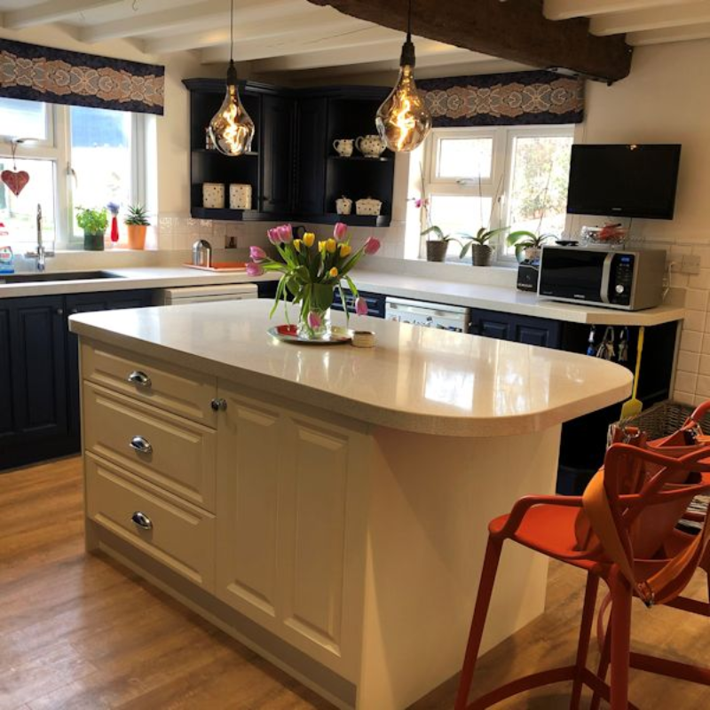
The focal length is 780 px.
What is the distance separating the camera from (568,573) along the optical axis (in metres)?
3.09

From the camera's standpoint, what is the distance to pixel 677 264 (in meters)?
3.99

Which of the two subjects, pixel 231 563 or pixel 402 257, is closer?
pixel 231 563

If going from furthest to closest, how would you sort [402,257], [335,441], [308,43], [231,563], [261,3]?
[402,257] > [308,43] > [261,3] > [231,563] > [335,441]

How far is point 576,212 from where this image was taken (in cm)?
414

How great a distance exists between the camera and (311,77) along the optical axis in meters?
5.59

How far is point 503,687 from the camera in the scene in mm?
2062

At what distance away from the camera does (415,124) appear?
246 centimetres

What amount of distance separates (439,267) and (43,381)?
2483mm

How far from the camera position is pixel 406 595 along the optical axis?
214cm

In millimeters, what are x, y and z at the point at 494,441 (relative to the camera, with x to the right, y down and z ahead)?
(409, 253, 2291)

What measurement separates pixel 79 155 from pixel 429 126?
299 centimetres

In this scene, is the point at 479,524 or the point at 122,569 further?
the point at 122,569

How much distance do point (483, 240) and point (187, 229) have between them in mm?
1945

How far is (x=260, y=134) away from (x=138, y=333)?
9.06ft

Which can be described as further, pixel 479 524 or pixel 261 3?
pixel 261 3

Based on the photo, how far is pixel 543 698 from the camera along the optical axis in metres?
2.29

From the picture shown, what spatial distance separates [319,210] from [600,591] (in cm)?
317

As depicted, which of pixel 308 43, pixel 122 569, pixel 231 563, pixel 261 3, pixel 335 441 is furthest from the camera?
pixel 308 43

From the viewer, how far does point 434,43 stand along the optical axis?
13.7ft

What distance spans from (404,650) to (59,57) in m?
3.77

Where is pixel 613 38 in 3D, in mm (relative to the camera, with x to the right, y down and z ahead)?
(1279, -1565, 3871)

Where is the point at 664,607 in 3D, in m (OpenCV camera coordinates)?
(1.13, 0.92, 2.85)
